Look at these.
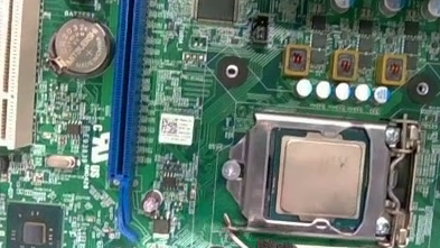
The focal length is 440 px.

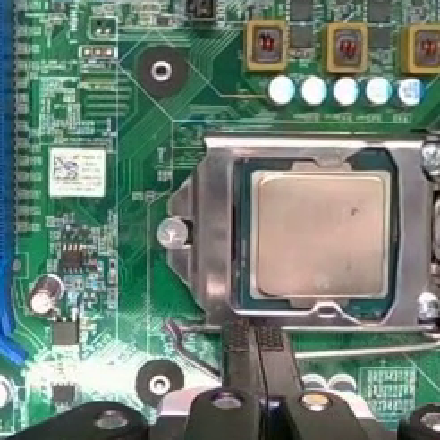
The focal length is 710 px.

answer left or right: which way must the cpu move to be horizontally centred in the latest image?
left

